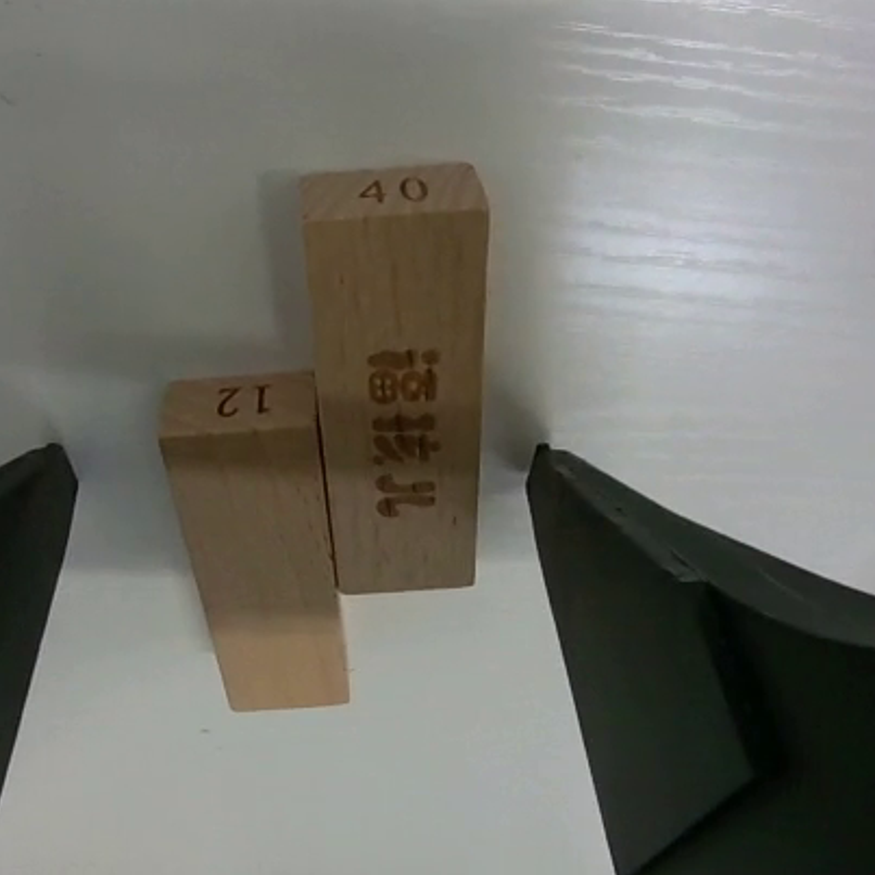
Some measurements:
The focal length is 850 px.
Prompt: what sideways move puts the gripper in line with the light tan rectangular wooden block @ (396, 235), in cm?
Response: right: 1.5 centimetres

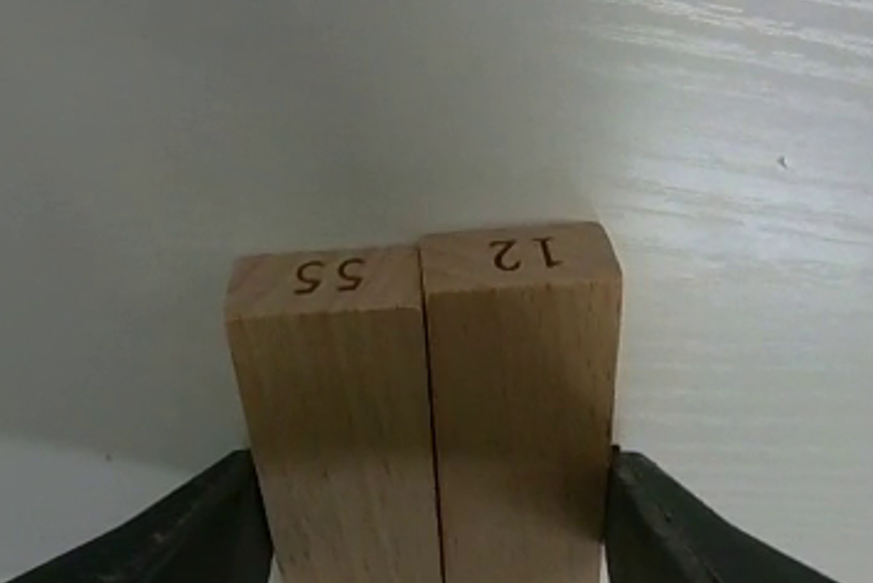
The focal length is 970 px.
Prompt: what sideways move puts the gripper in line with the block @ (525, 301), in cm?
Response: right: 1.3 centimetres

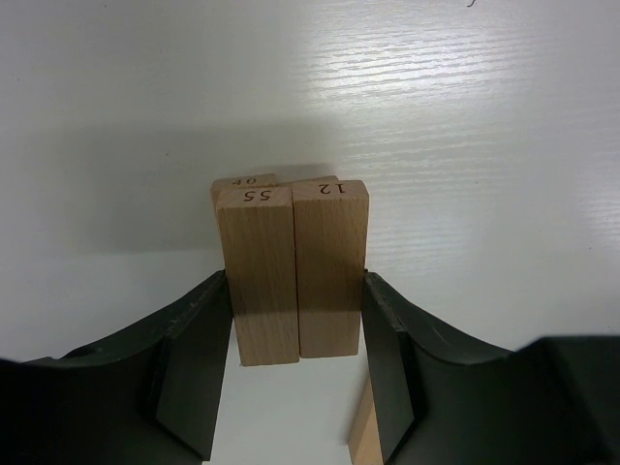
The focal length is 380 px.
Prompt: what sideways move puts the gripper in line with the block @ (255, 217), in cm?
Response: left: 1.2 centimetres

